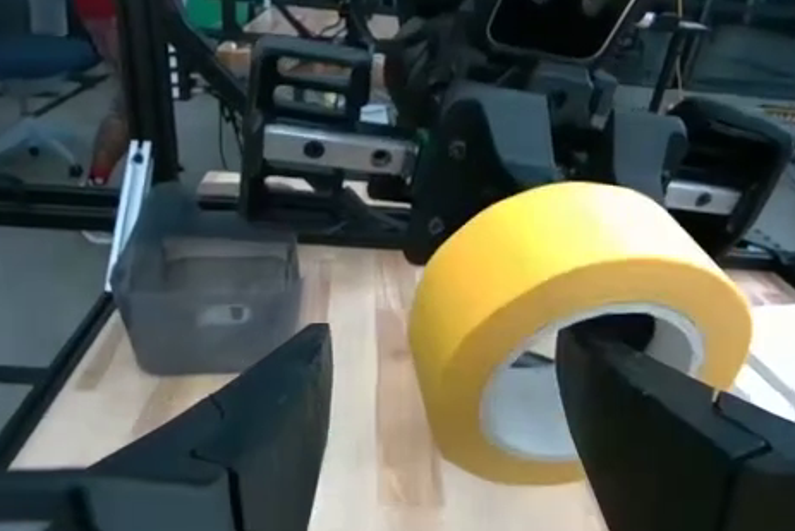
Does the end effector need a leftward or rightward shift to align with the yellow tape roll located at <572, 253>? Right
Up-down offset from the TCP line to the yellow tape roll located at <572, 253>, per the wrist camera? Up 2.4 cm
